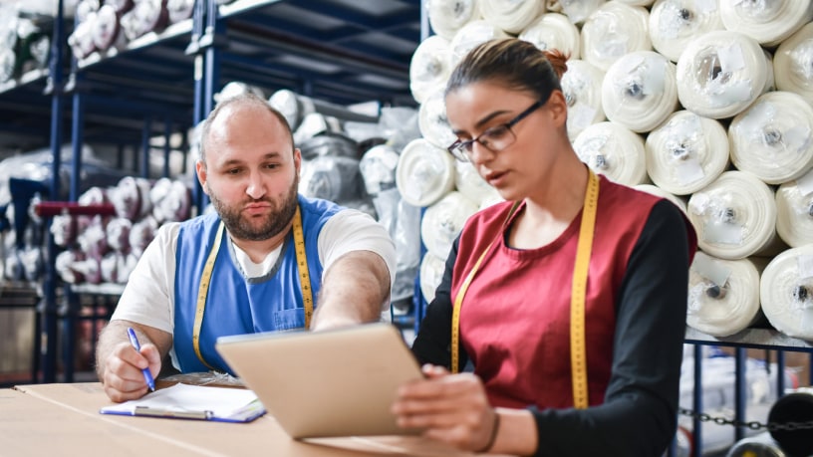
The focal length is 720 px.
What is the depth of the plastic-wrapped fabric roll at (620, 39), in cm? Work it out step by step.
Endpoints: (581, 38), (649, 38)
Real span ≈ 22.4 cm
Apparent span = 649 - 581 = 68 px
Depth = focal length * real span / apparent span = 720 * 22.4 / 68 = 237.2 cm
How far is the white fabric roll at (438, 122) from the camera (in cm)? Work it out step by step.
Endpoints: (431, 92), (445, 149)
Real span ≈ 22.7 cm
Apparent span = sqrt((445 - 431)^2 + (149 - 92)^2) = 59 px
Depth = focal length * real span / apparent span = 720 * 22.7 / 59 = 277.0 cm
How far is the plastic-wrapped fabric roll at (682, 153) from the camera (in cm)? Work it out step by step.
Endpoints: (687, 110), (687, 195)
Real span ≈ 25.5 cm
Apparent span = 195 - 110 = 85 px
Depth = focal length * real span / apparent span = 720 * 25.5 / 85 = 216.0 cm
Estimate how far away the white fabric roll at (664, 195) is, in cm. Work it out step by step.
Endpoints: (636, 185), (687, 209)
Real span ≈ 17.3 cm
Apparent span = sqrt((687 - 636)^2 + (209 - 185)^2) = 56 px
Depth = focal length * real span / apparent span = 720 * 17.3 / 56 = 222.4 cm
